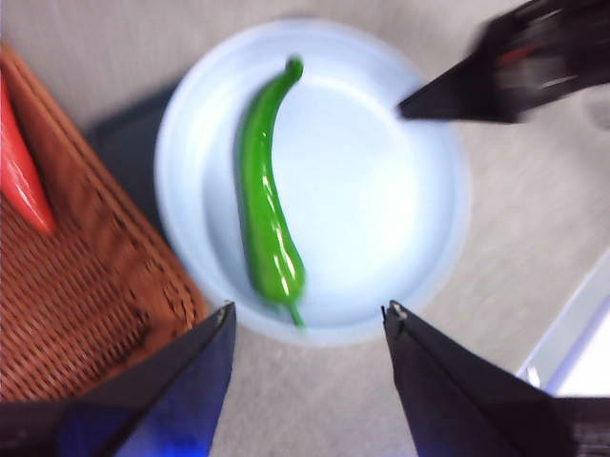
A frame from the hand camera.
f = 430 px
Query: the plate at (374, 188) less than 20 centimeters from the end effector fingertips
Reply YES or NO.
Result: NO
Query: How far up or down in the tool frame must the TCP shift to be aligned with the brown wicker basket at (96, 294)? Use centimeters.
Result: Down: 8.9 centimeters
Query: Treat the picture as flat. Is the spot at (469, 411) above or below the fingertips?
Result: Below
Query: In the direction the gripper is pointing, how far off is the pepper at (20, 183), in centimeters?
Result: Roughly 20.5 centimeters
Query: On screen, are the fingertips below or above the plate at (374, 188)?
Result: Below
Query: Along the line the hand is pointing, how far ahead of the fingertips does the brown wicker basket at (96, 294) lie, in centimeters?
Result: Roughly 18.3 centimeters
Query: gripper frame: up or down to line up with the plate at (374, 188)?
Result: Down
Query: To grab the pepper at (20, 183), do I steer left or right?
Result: Left
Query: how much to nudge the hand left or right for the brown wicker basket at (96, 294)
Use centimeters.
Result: Left: 16.2 centimeters
